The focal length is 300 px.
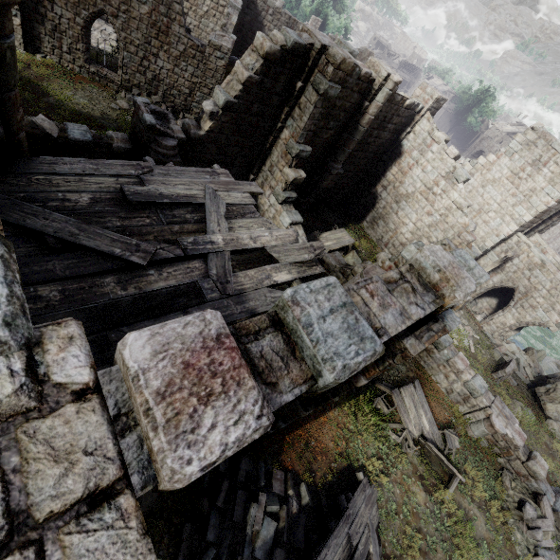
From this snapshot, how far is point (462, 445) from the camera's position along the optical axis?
40.7 feet

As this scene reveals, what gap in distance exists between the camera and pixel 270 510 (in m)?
7.52

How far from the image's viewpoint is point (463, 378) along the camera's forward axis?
13.1m

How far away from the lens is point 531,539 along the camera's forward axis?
10720 millimetres

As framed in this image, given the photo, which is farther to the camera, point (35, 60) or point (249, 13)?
point (249, 13)

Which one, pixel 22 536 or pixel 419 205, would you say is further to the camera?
pixel 419 205

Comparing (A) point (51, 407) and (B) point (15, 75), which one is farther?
(B) point (15, 75)

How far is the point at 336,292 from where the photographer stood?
252 centimetres

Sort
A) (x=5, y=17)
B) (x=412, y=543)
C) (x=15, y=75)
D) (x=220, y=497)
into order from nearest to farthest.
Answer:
1. (x=5, y=17)
2. (x=15, y=75)
3. (x=220, y=497)
4. (x=412, y=543)

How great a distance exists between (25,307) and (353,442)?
10972 mm

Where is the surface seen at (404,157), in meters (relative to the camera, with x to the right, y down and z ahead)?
(7.51, -7.40, 17.91)

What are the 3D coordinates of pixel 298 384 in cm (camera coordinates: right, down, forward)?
(13, 71, 210)

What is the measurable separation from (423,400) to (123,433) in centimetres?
1281

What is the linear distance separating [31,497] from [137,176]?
5091 mm

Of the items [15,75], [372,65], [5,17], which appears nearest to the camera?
[5,17]

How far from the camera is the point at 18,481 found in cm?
125

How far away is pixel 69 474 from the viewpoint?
1.33m

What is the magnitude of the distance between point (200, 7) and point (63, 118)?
16.1 m

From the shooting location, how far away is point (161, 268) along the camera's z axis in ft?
14.0

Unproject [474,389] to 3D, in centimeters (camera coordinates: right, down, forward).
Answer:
(828, 466, 1282)

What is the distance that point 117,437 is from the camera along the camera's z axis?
1500 mm

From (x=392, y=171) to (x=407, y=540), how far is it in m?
17.6

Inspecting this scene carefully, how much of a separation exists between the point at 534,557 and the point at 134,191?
53.7 feet
